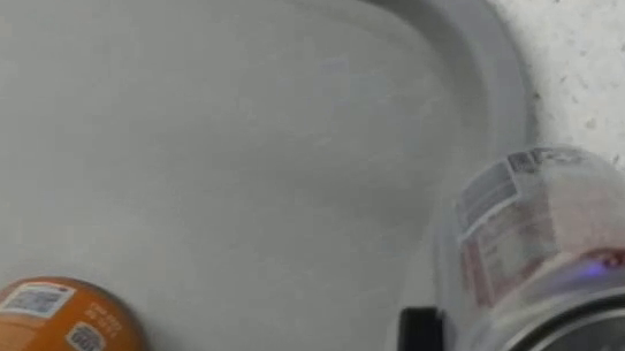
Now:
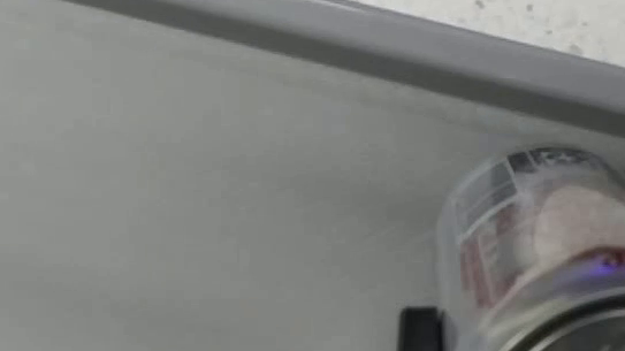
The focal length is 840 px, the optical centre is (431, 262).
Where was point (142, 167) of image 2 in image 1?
out of view
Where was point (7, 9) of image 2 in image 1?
out of view
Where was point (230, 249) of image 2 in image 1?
out of view
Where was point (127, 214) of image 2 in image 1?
out of view
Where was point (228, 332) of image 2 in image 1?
out of view
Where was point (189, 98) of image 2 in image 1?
out of view
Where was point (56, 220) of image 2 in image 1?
out of view
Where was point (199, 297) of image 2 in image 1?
out of view
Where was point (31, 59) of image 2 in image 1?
out of view
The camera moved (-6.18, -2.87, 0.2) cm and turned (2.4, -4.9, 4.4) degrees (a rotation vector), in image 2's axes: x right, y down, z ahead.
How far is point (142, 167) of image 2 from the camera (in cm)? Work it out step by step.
Same point in image 1: out of view, so can't triangulate
Depth ≈ 25.9 cm
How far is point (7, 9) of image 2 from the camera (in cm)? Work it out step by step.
Same point in image 1: out of view, so can't triangulate
Depth ≈ 24.5 cm
